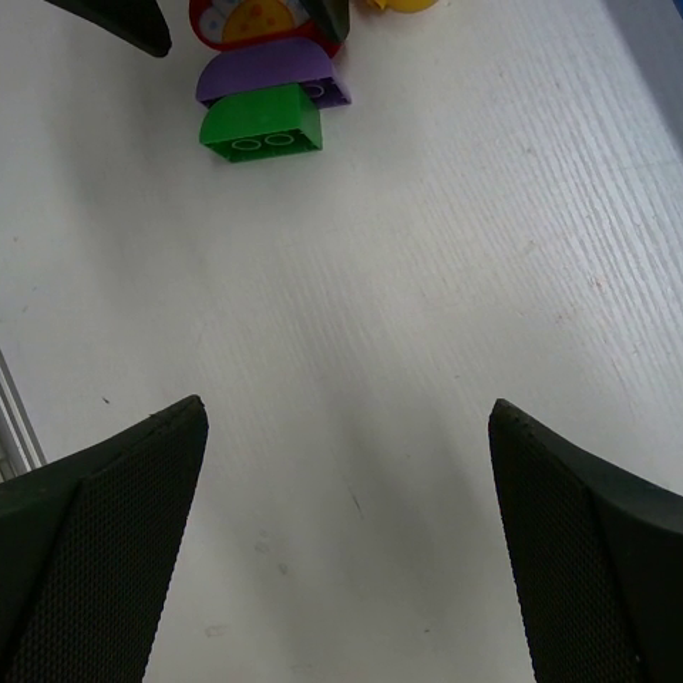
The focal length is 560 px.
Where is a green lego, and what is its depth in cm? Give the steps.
Location: (272, 121)
Opposite edges: (201, 133), (319, 114)
Size in the image = √((319 - 201)² + (133 - 114)²) = 120 px
Real size ≈ 5.4 cm
Depth = focal length × real size / size in the image = 560 × 5.4 / 120 = 25.2 cm
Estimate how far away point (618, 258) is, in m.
0.241
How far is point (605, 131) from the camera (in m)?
0.240
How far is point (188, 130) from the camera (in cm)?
28.1
